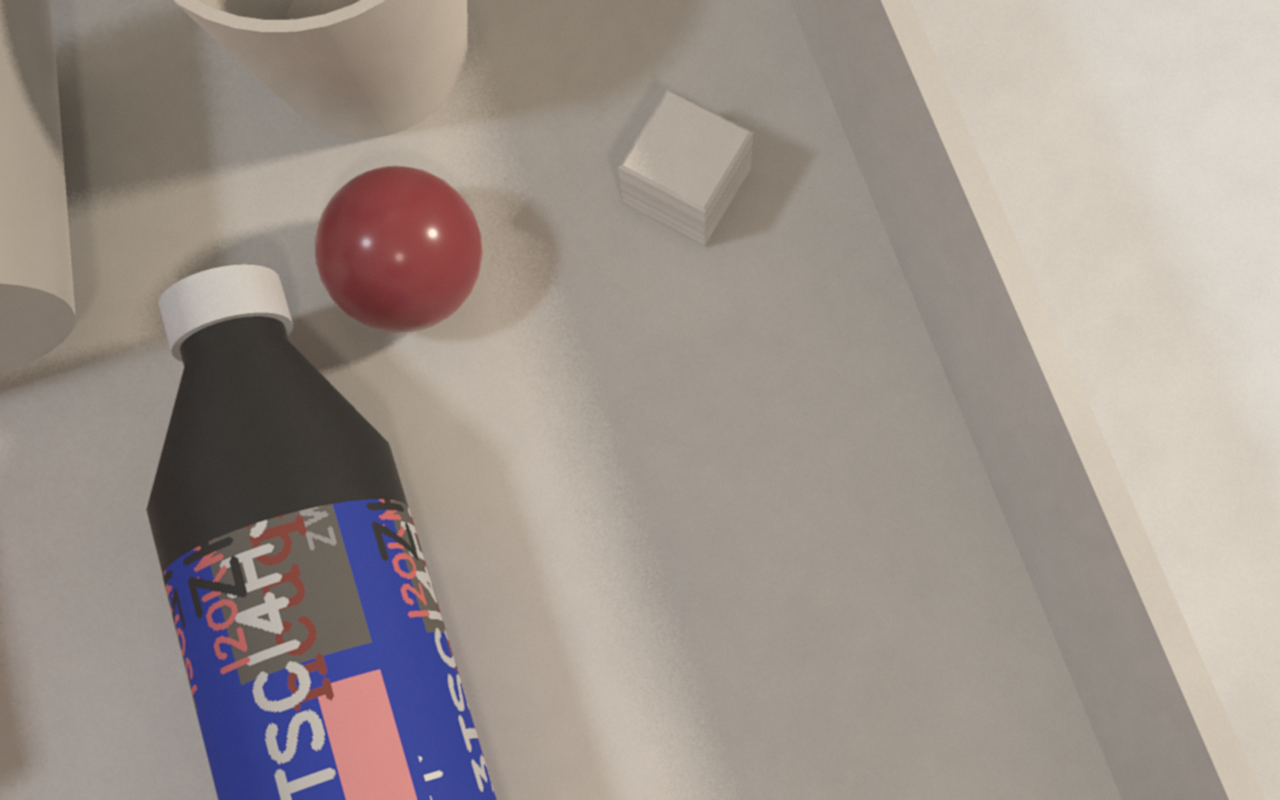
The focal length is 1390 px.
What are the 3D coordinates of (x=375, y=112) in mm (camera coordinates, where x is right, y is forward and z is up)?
(-71, 370, 77)

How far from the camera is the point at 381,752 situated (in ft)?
0.961

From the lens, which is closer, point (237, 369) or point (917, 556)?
point (237, 369)

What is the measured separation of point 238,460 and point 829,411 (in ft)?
0.495

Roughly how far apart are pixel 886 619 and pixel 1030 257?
4.22 inches

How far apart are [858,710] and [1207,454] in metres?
0.114

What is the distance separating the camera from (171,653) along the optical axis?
14.01 inches

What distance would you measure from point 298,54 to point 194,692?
0.485ft

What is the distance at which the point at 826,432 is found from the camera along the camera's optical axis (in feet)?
1.195

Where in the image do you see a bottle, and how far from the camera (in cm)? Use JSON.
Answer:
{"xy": [297, 570], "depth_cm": 30.1}

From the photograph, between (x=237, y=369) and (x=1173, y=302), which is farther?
(x=1173, y=302)

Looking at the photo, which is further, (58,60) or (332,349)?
(58,60)

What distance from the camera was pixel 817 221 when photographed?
37.9 centimetres

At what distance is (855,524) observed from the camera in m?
0.358

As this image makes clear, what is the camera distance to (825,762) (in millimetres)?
343

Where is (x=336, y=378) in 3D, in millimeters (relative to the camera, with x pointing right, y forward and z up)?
(-82, 373, 6)

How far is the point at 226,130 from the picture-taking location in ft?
1.289

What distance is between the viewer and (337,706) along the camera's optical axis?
29.4 cm
